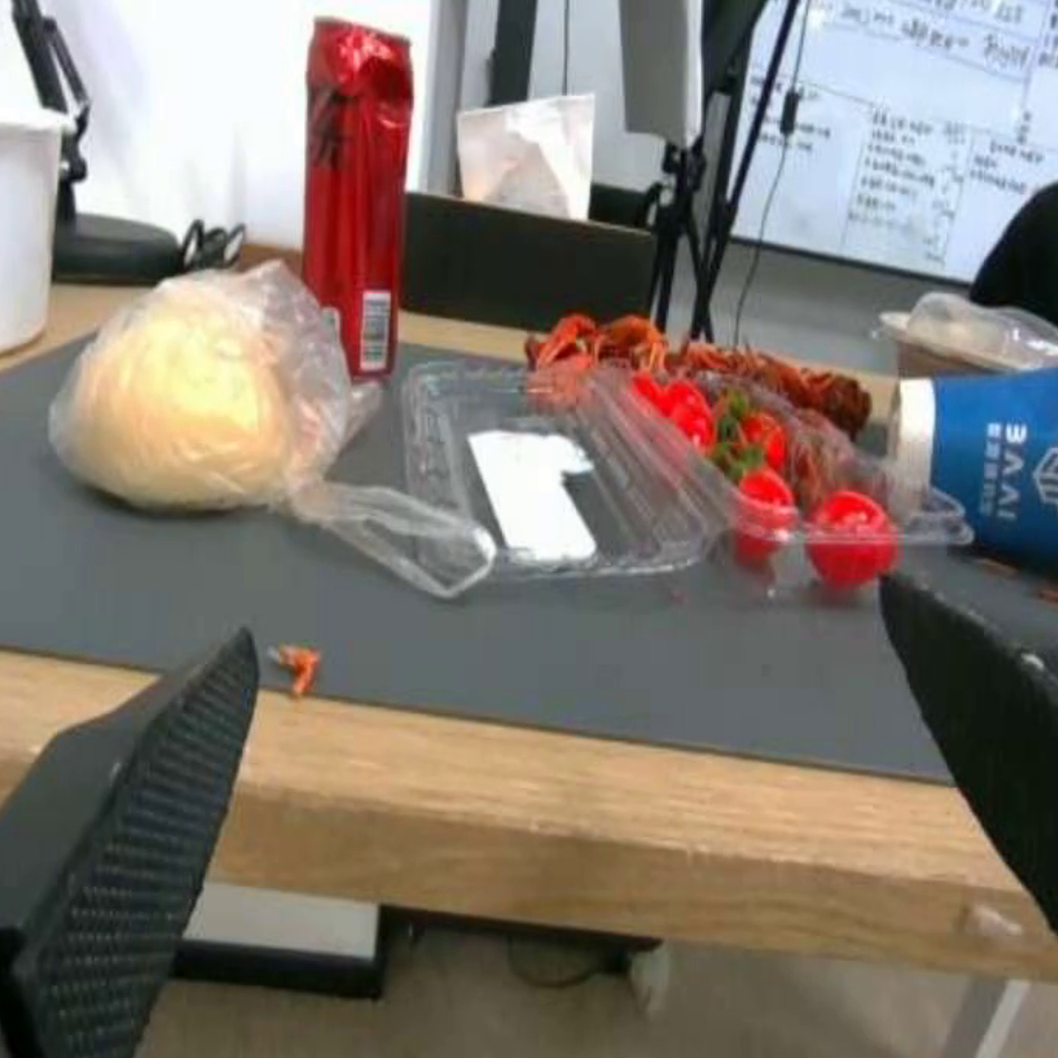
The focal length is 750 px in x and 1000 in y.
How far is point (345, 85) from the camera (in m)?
0.382
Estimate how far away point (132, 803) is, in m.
0.082
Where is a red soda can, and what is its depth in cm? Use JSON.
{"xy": [360, 84], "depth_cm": 38.4}
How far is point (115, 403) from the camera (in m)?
0.252
